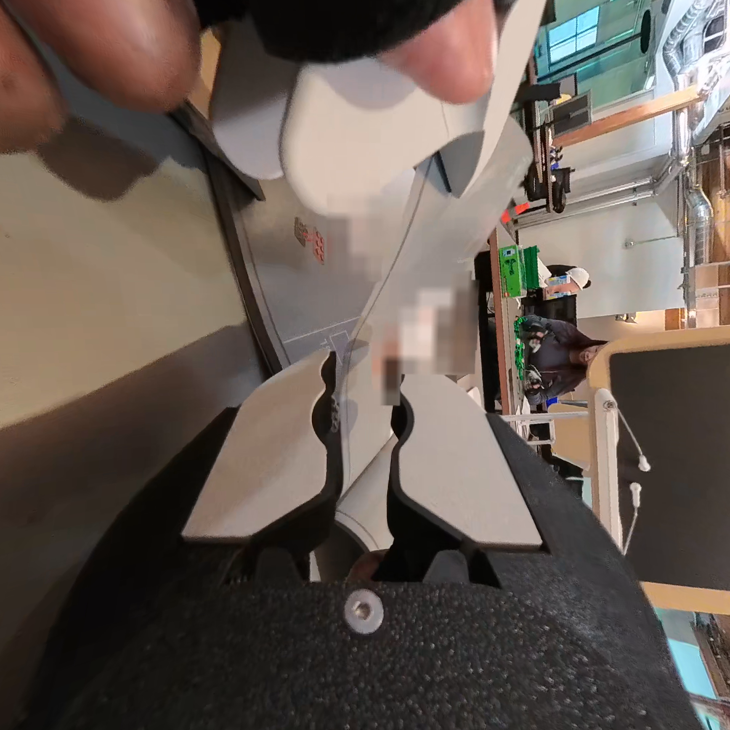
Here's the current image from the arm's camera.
### For this image, determine the depth of pixel (494, 119). Give it in centimetres. A rough figure will do.
8 cm

### What depth would a depth sensor at the camera report for pixel (303, 318) (centimetres)? A rough figure will do.
18 cm

### In three-dimensional space, how far apart are pixel (542, 542) and pixel (714, 368) (centimetres)? A rough figure will do.
47 cm

### How far off is pixel (130, 229) from pixel (274, 264) (centimetres)? A rough figure will do.
6 cm

### Please estimate how far pixel (303, 318) lies from pixel (489, 126). Give it in centimetres. A rough figure will do.
12 cm

